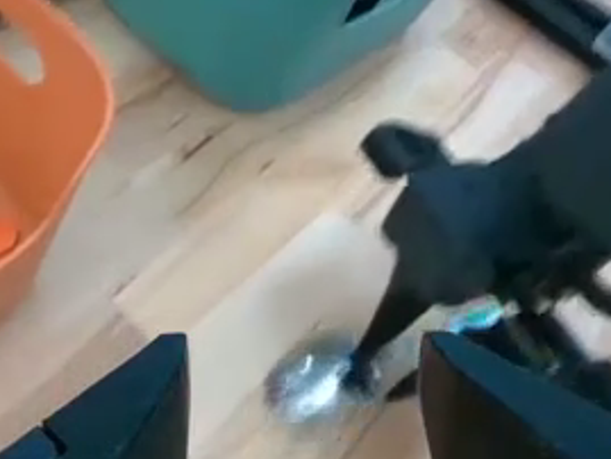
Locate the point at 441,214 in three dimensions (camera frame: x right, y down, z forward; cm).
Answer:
(5.1, -0.5, 28.7)

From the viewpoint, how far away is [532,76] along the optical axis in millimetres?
618

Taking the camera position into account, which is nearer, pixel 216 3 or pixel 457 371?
pixel 457 371

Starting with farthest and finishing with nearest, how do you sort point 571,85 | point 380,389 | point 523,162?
1. point 571,85
2. point 380,389
3. point 523,162

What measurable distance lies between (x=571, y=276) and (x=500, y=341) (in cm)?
4.6

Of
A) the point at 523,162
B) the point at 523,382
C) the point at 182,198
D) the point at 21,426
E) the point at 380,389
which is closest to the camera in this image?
the point at 523,382

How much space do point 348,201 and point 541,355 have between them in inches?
6.81

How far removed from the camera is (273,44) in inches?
16.41

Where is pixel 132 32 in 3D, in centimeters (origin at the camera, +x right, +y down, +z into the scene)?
(-11.3, -12.8, 47.4)

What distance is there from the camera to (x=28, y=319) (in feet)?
1.110

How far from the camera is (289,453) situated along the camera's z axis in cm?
35.0

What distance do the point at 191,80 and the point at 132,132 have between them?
2.40 inches

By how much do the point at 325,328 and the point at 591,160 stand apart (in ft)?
0.627

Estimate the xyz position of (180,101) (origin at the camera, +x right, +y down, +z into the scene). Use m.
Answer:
(-0.079, -0.080, 0.457)

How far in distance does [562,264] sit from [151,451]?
0.246 meters

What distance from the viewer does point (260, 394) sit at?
36.2cm

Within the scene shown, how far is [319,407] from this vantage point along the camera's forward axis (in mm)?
370

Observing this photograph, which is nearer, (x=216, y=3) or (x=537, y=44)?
(x=216, y=3)

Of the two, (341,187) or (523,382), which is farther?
(341,187)

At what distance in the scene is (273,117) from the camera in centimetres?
48.0

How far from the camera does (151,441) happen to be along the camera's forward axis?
77 mm

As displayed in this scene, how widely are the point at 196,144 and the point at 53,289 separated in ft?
0.437

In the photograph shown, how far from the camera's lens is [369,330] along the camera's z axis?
0.385 metres
